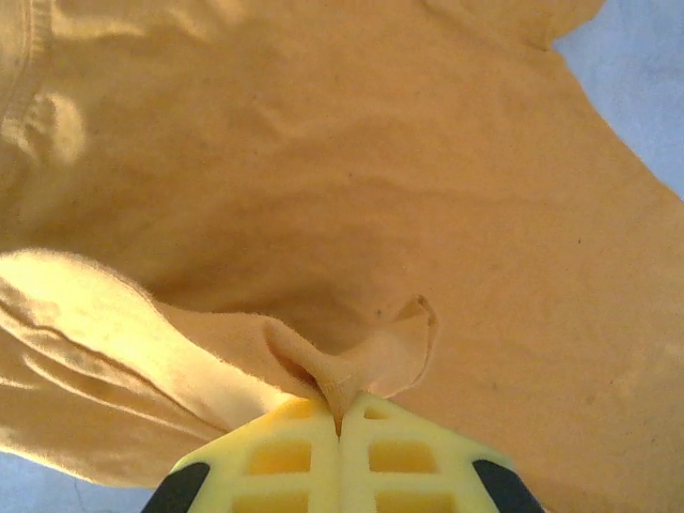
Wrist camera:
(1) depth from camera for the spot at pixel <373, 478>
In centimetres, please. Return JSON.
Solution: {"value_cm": 6.0}
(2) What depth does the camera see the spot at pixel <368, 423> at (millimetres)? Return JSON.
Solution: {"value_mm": 75}
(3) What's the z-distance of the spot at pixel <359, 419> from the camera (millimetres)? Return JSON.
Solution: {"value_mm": 76}
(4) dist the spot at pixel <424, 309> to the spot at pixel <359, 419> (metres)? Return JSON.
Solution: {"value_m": 0.196}
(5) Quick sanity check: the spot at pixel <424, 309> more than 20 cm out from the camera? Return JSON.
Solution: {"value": true}
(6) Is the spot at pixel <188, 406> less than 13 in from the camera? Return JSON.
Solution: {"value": true}
